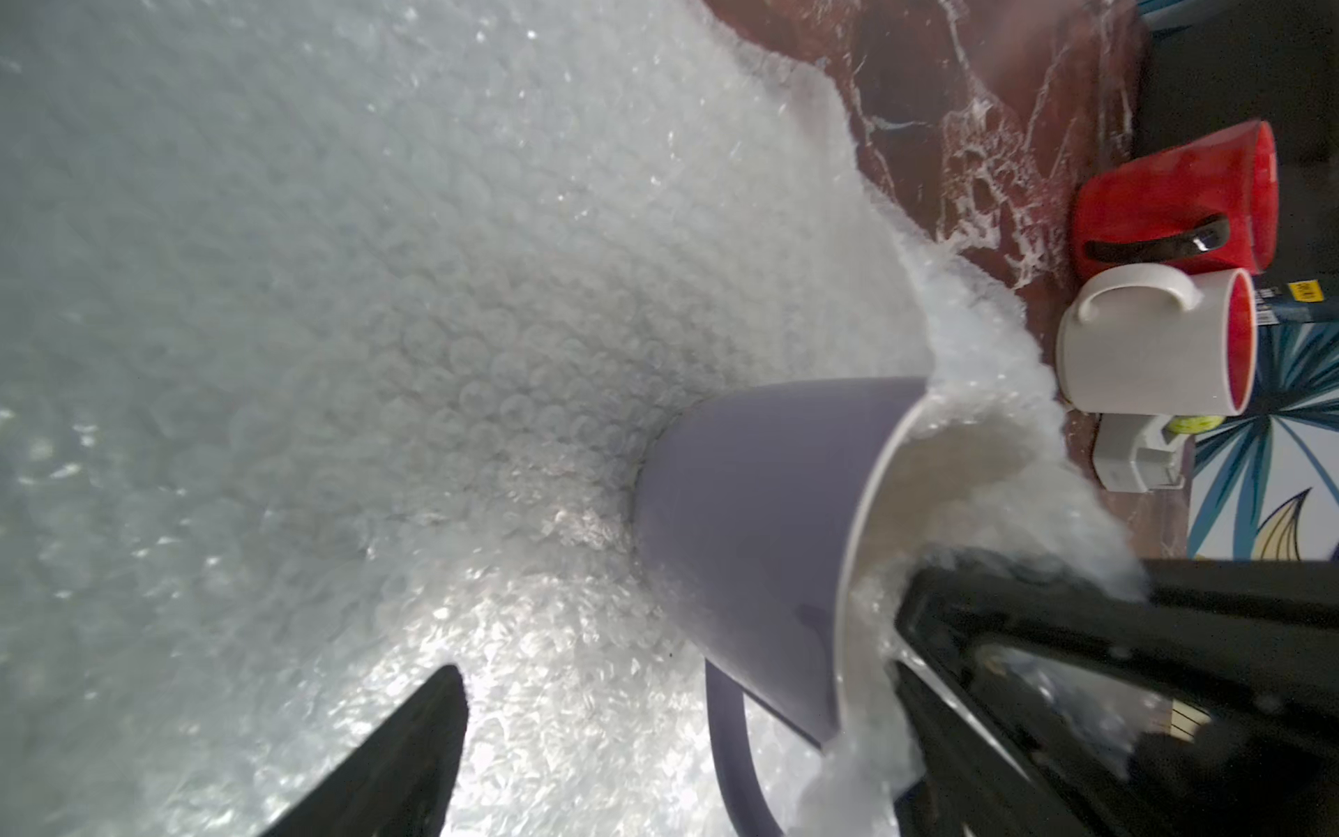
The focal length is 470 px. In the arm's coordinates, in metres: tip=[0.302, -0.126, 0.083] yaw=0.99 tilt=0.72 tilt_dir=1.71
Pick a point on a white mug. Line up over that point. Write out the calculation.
White mug: at (1155, 344)
Spot straight below the gripper: (569, 596)
Offset right in the picture ≈ 0.365 m
Offset up in the picture ≈ 0.088 m
Picture right, in the arm's axes = (cos(yaw), sin(yaw)) = (cos(0.99), sin(0.99)) = (0.549, 0.836)
Picture up, in the arm's axes = (-sin(yaw), cos(yaw)) = (-0.836, 0.549)
Move = offset right × picture right + offset up × picture up = 0.365 × (0.549, 0.836) + 0.088 × (-0.836, 0.549) = (0.127, 0.353) m
New position = tip + move = (0.302, -0.126) + (0.127, 0.353) = (0.429, 0.227) m
Distance to move = √(0.127² + 0.353²) = 0.375 m
Lined up to begin with (within 0.02 m)? 0.375 ≥ 0.02, so no
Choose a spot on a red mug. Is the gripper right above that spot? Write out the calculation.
Red mug: at (1183, 210)
Spot straight below the gripper: (569, 596)
Offset right in the picture ≈ 0.376 m
Offset up in the picture ≈ 0.165 m
Picture right, in the arm's axes = (cos(yaw), sin(yaw)) = (cos(0.99), sin(0.99)) = (0.549, 0.836)
Picture up, in the arm's axes = (-sin(yaw), cos(yaw)) = (-0.836, 0.549)
Move = offset right × picture right + offset up × picture up = 0.376 × (0.549, 0.836) + 0.165 × (-0.836, 0.549) = (0.068, 0.405) m
New position = tip + move = (0.302, -0.126) + (0.068, 0.405) = (0.370, 0.279) m
Distance to move = √(0.068² + 0.405²) = 0.411 m
Lined up (within 0.02 m)? 0.411 ≥ 0.02, so no
